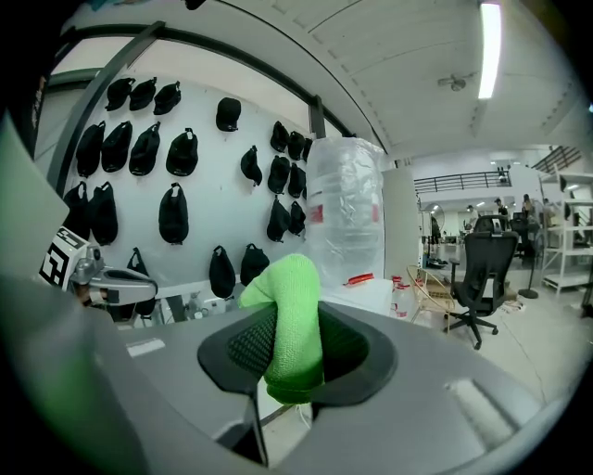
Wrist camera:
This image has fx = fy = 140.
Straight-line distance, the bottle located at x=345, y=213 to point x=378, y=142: 273.2 centimeters.
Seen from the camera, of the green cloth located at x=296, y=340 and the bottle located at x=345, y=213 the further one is the bottle.
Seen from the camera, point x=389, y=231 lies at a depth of 165.8 centimeters.
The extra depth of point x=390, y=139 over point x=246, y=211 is 152.5 centimeters.
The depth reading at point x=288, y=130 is 101.4 centimeters.
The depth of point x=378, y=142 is 209.4 centimeters.
